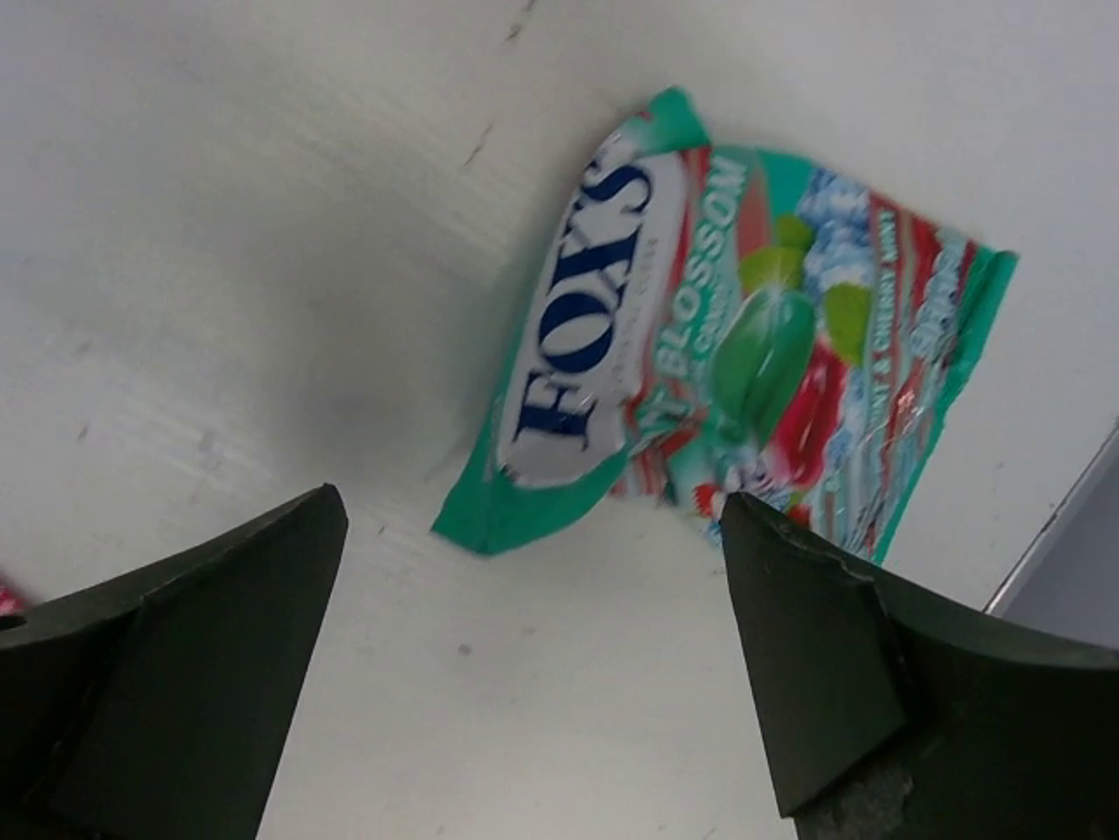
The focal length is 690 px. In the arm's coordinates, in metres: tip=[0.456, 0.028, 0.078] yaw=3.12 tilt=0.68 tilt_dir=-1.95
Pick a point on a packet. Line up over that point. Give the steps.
Packet: pixel (747, 324)
Going straight down, the gripper lands at: (508, 471)
Error right in the picture ≈ 0.063 m
Error up in the picture ≈ 0.035 m
Picture right, in the arm's axes = (cos(yaw), sin(yaw)) = (cos(3.12), sin(3.12)) = (-1.000, 0.022)
Picture up, in the arm's axes = (-sin(yaw), cos(yaw)) = (-0.022, -1.000)
Move = error right * picture right + error up * picture up = 0.063 * (-1.000, 0.022) + 0.035 * (-0.022, -1.000) = (-0.064, -0.034) m
Target = tip + move = (0.456, 0.028) + (-0.064, -0.034) = (0.392, -0.006) m
Distance to move = sqrt((-0.064)^2 + (-0.034)^2) = 0.072 m
Lined up before the move (within 0.02 m)? 0.072 >= 0.02, so no
